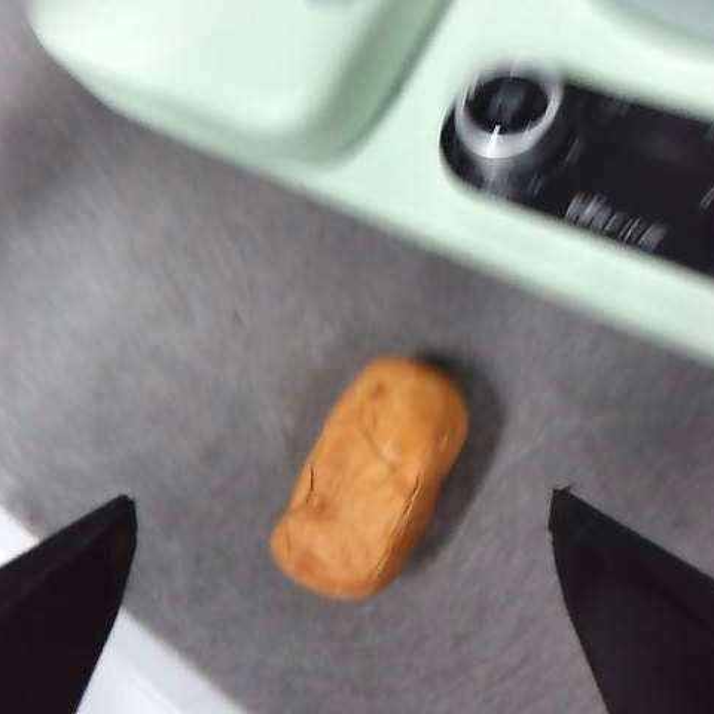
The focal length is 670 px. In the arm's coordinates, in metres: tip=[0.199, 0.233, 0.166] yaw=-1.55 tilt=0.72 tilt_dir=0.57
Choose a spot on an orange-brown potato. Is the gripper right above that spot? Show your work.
Orange-brown potato: at (362, 506)
Going straight down, the gripper lands at: (503, 514)
Offset right in the image ≈ -0.038 m
Offset up in the image ≈ 0.002 m
Image right, in the arm's axes = (cos(yaw), sin(yaw)) = (cos(-1.55), sin(-1.55)) = (0.021, -1.000)
Image up, in the arm's axes = (-sin(yaw), cos(yaw)) = (1.000, 0.021)
Move = offset right * image right + offset up * image up = -0.038 * (0.021, -1.000) + 0.002 * (1.000, 0.021) = (0.001, 0.038) m
New position = tip + move = (0.199, 0.233) + (0.001, 0.038) = (0.200, 0.271) m
Length of the move = sqrt(0.001^2 + 0.038^2) = 0.038 m
Lined up (within 0.02 m)? 0.038 >= 0.02, so no
